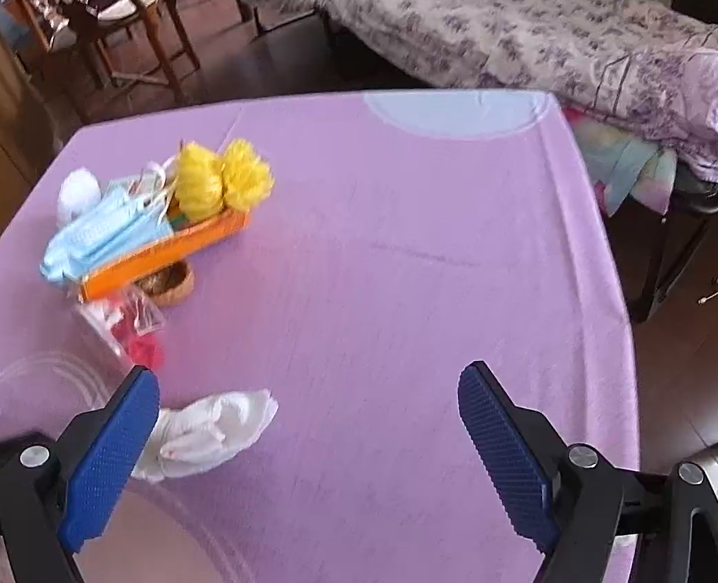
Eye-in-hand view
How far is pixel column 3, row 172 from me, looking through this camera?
About 79.6 cm from the camera.
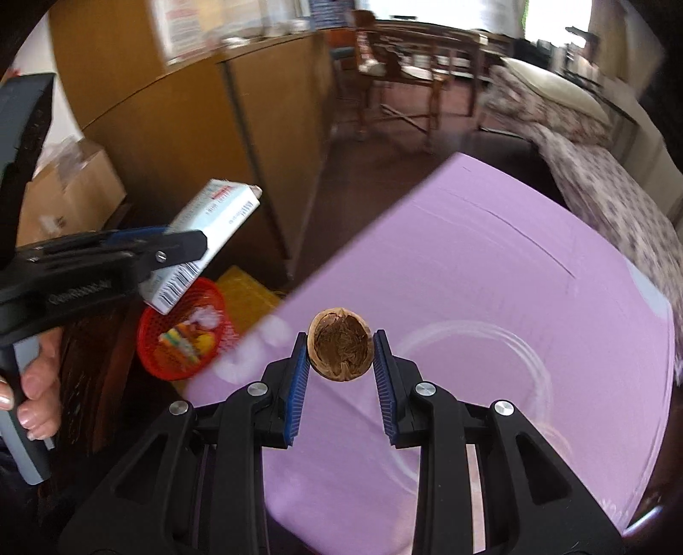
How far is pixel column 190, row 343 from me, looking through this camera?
About 44.9 cm from the camera.
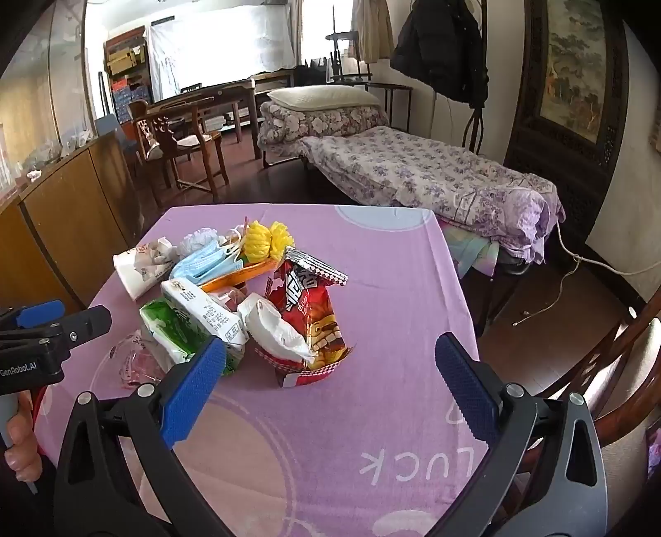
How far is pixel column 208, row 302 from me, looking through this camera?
About 15.4 cm from the camera.
